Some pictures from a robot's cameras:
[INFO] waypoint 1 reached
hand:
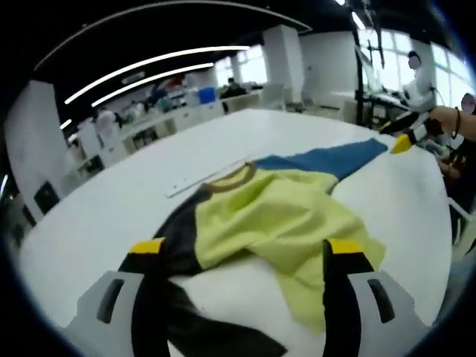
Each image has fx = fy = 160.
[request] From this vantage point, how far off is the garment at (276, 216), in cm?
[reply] 19.8 cm from the camera.
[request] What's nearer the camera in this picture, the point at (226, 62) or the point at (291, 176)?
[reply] Pretty sure it's the point at (291, 176).
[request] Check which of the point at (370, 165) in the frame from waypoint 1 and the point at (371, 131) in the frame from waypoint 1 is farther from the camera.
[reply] The farther one is the point at (371, 131) in the frame from waypoint 1.
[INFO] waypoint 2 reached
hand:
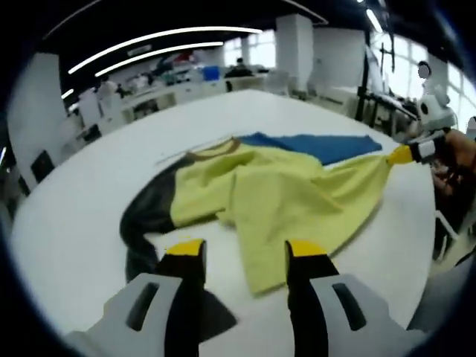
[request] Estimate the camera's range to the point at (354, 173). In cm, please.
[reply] Depth: 21.3 cm.
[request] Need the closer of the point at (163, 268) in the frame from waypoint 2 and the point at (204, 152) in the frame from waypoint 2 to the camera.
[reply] The point at (163, 268) in the frame from waypoint 2 sits closer.
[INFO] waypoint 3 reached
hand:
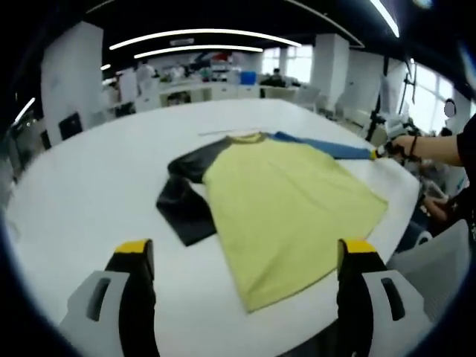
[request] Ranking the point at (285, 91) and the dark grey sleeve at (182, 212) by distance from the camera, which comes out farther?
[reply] The point at (285, 91) is further away.
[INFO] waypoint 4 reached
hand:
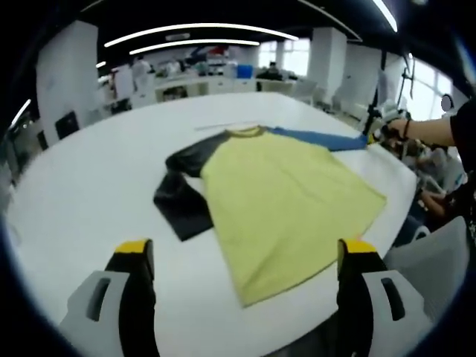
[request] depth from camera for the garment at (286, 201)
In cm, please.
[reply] 26.6 cm or so.
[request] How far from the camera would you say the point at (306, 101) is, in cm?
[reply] The camera is 234.8 cm from the point at (306, 101).
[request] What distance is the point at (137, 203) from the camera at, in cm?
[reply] That's 24.3 cm.
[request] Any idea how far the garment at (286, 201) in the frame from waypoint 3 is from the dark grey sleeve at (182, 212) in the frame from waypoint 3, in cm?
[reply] Best guess: 18.2 cm.
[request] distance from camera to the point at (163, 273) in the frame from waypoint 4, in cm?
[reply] 15.6 cm, roughly.
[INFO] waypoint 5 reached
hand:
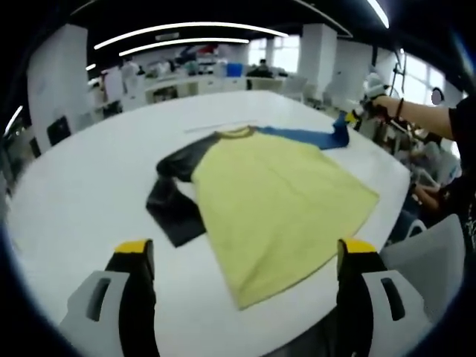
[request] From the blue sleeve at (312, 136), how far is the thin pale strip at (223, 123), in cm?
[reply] Best guess: 31.8 cm.
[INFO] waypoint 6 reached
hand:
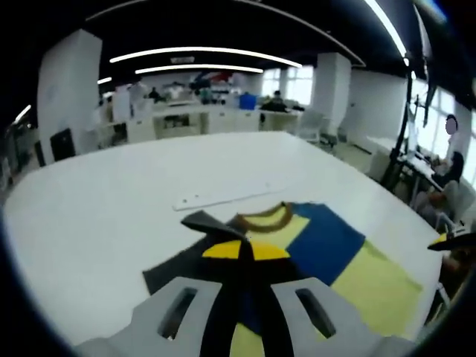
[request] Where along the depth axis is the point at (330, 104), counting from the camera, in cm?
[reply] Around 344.6 cm.
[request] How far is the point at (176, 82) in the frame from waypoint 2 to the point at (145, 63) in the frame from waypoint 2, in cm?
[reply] Roughly 161.5 cm.
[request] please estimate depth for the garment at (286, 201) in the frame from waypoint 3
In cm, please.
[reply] I'd say 27.6 cm.
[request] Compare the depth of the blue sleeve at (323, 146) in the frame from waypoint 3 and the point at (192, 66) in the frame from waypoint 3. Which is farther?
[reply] My answer is the point at (192, 66) in the frame from waypoint 3.
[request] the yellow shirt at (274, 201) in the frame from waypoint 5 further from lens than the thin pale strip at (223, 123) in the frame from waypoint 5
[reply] No
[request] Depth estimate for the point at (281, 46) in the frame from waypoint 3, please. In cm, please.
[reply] About 450.7 cm.
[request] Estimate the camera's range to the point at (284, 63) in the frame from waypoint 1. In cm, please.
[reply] The point at (284, 63) in the frame from waypoint 1 sits about 331.5 cm away.
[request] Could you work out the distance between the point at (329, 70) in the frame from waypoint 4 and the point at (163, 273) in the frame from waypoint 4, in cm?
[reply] I'd say 461.2 cm.
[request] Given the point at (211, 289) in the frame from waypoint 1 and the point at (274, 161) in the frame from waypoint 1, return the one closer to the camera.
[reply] It looks like the point at (211, 289) in the frame from waypoint 1 is nearer.
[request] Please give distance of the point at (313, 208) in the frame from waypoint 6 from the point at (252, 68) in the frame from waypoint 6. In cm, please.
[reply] I'd say 672.0 cm.
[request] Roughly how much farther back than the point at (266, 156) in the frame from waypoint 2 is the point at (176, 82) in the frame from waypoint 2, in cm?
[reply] The point at (176, 82) in the frame from waypoint 2 is 410.8 cm farther back.
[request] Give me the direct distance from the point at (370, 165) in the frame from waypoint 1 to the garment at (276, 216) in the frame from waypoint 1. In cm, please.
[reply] The distance is about 30.1 cm.
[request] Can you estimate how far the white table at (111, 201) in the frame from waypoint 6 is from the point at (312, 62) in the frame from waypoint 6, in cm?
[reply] Looks like 575.4 cm.
